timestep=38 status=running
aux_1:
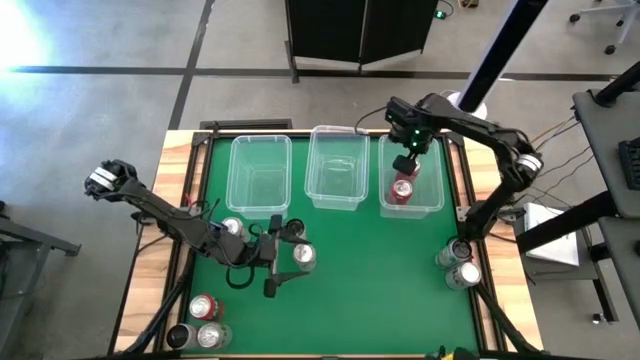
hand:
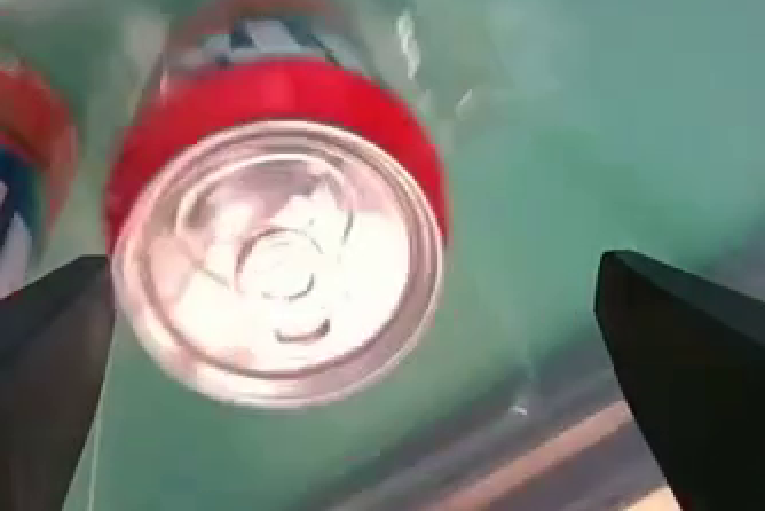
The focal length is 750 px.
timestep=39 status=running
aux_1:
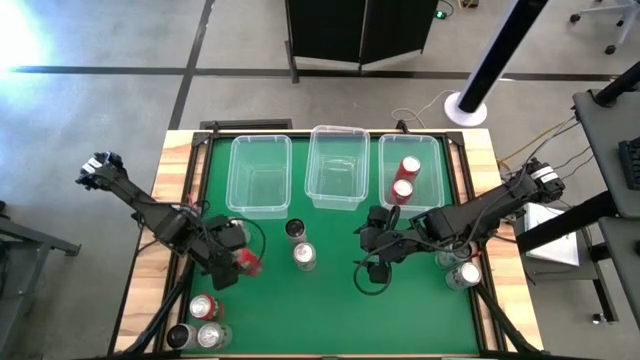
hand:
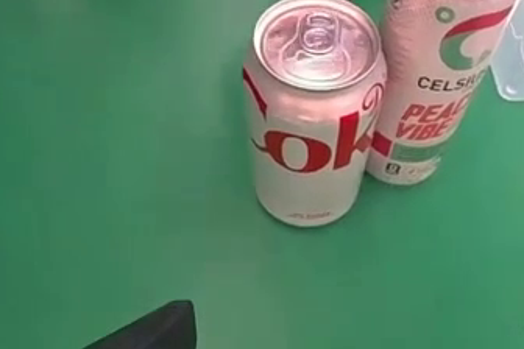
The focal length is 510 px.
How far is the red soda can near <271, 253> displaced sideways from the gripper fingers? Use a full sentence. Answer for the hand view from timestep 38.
The left/right displacement of the red soda can near <271, 253> relative to the tool tip is 1.6 centimeters left.
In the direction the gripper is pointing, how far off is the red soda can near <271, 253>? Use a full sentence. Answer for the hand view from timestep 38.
Counting only the direction the gripper points, the red soda can near <271, 253> is ahead of the jaw tips by 2.0 centimeters.
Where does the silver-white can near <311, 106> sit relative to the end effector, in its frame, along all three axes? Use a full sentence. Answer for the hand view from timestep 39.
The arm brings its fingertips to the silver-white can near <311, 106> by translating the gripper 1.8 centimeters left, 3.5 centimeters up and 12.0 centimeters forward.
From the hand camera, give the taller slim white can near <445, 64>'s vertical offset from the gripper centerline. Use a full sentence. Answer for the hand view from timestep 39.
In the wrist camera image, the vertical offset of the taller slim white can near <445, 64> from the gripper's pointing line is 5.1 centimeters up.
